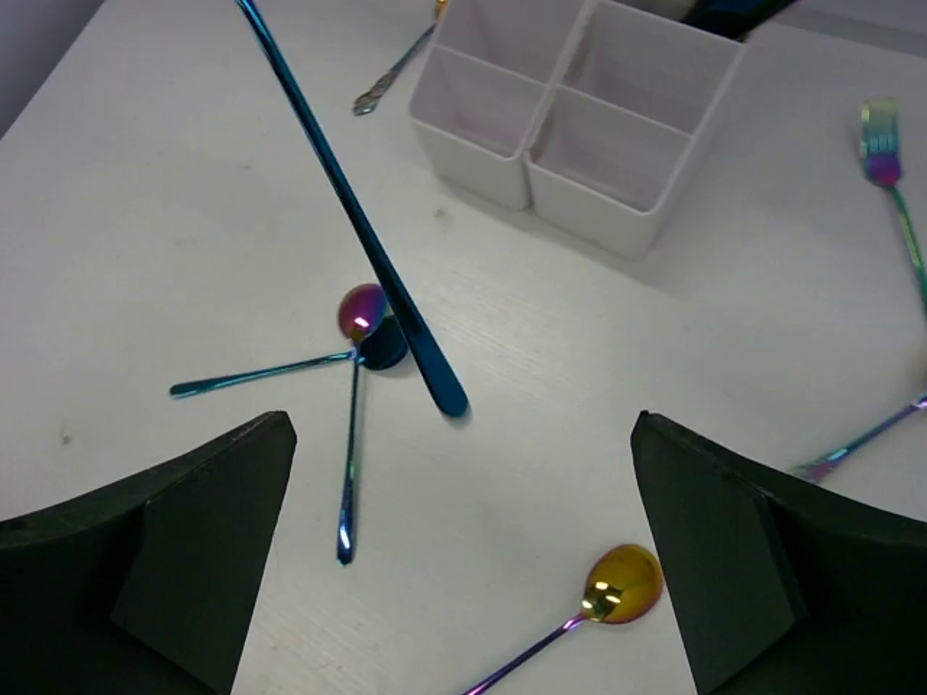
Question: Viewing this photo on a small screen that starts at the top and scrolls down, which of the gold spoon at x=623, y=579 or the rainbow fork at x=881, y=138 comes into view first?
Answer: The rainbow fork

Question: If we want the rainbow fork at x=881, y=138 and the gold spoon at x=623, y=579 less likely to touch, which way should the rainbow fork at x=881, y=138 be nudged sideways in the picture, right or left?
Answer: Right

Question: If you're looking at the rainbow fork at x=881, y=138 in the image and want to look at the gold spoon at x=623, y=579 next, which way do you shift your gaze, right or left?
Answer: Left

